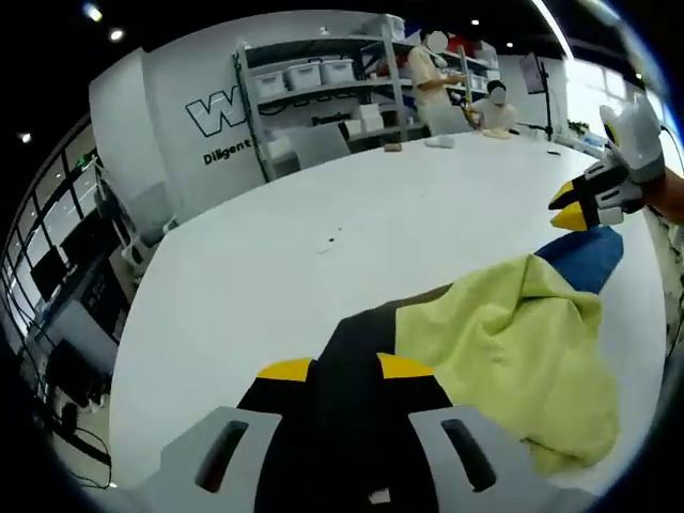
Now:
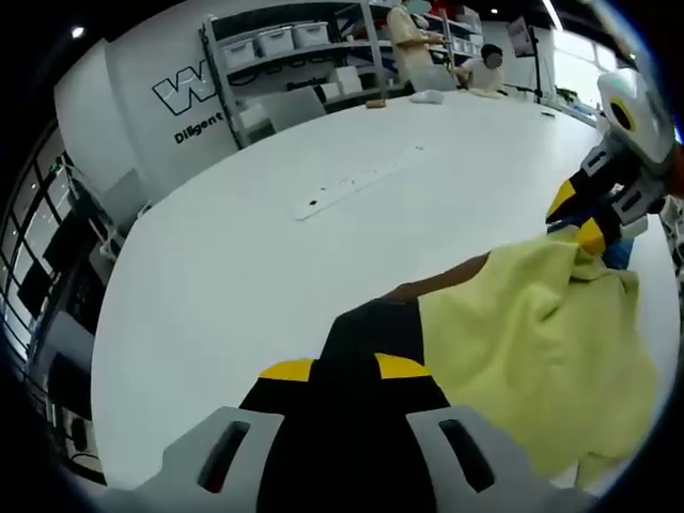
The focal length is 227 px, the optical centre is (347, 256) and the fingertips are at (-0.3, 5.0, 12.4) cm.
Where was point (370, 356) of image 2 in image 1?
[369, 356]
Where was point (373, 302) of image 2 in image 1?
[367, 312]
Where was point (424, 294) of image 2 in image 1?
[402, 307]
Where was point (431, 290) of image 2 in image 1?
[408, 304]
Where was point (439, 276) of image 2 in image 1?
[422, 294]
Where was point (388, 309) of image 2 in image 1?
[376, 317]
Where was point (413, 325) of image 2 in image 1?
[391, 331]
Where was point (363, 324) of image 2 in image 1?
[359, 328]
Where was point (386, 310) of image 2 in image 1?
[375, 318]
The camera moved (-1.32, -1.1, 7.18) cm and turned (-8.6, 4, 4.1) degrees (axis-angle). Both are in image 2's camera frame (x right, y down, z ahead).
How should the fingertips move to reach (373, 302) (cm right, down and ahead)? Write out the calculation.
Same point in image 1: (367, 312)
Lens distortion: small
With the camera's turn undone = (367, 312) rotated by (8.6, -4, -4.1) degrees = (353, 276)
Disparity in y = 276 − 302 = -26 px
Pixels from centre = 276 − 256 = 20 px
Depth = (focal length × move down − pixels from centre × move ahead) / disparity = (227 × (-1.1) − 20 × 7.18) / (-26) = (-249.7 − 143.6) / (-26) = -393.3 / (-26) = 15.1 cm
Right of the camera = (x − centre x) × depth / focal length = (373 − 347) × 15.1 / 227 = 1.7 cm
Down from the camera = (y − centre y) × depth / focal length = (302 − 256) × 15.1 / 227 = 3.1 cm
From the fingertips = (right, down, depth) − fingertips = (1.7, 3.1, 15.1) − (-0.3, 5.0, 12.4) = (2.0, -1.9, 2.7) cm
Between the fingers? no
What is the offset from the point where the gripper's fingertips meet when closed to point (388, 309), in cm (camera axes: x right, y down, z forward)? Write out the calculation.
Same point in image 1: (376, 317)
Lens distortion: small
With the camera's turn undone = (376, 317) rotated by (8.6, -4, -4.1) degrees = (362, 280)
Disparity in y = 280 − 309 = -29 px
Pixels from centre = 280 − 256 = 24 px
Depth = (focal length × move down − pixels from centre × move ahead) / disparity = (227 × (-1.1) − 24 × 7.18) / (-29) = (-249.7 − 172.32) / (-29) = -422.02 / (-29) = 14.6 cm
Right of the camera = (x − centre x) × depth / focal length = (388 − 347) × 14.6 / 227 = 2.6 cm
Down from the camera = (y − centre y) × depth / focal length = (309 − 256) × 14.6 / 227 = 3.4 cm
From the fingertips = (right, down, depth) − fingertips = (2.6, 3.4, 14.6) − (-0.3, 5.0, 12.4) = (2.9, -1.6, 2.2) cm
Between the fingers? no
